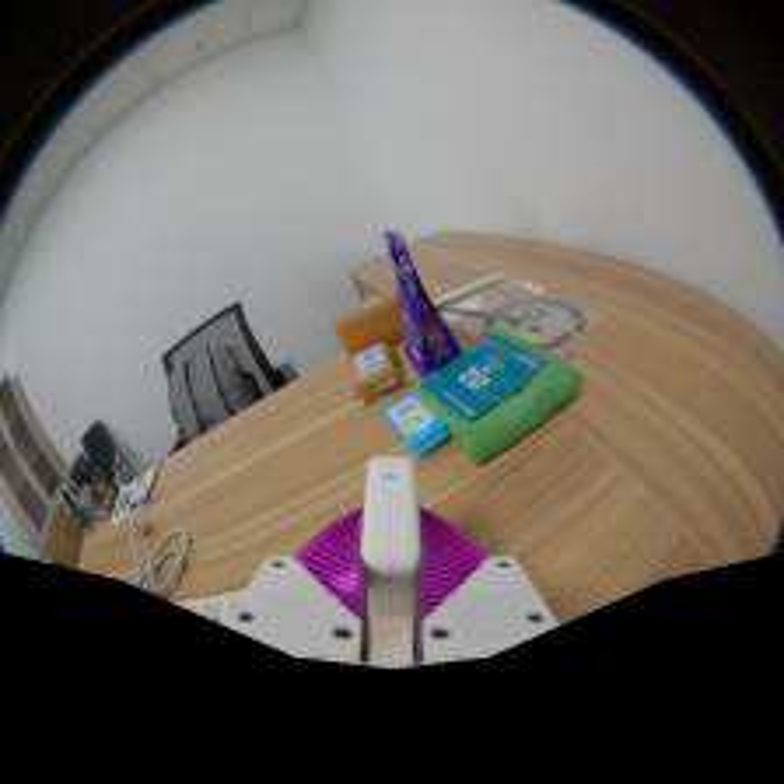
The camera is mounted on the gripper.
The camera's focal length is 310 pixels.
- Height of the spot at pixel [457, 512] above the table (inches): 0
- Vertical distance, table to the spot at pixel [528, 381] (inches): 1
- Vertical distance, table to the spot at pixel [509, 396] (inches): 1
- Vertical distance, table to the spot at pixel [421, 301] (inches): 4
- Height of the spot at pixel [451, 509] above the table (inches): 0
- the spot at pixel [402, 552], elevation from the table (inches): 5
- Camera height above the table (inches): 9
